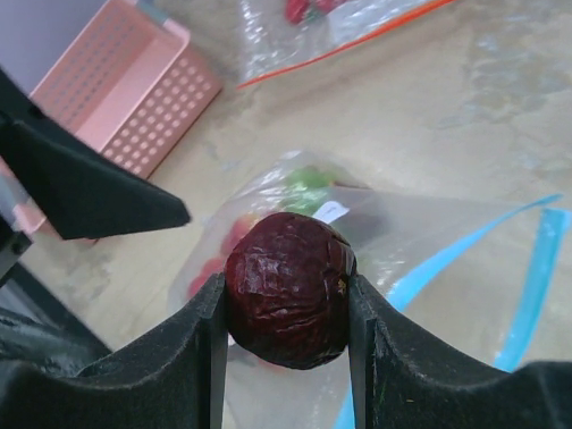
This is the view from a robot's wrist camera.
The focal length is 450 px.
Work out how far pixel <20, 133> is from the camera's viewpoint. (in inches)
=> 7.7
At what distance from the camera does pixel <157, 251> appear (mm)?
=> 526
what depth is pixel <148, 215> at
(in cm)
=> 21.3
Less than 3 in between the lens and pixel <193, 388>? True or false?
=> True.
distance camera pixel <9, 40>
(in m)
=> 0.638
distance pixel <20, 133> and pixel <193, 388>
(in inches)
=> 7.7
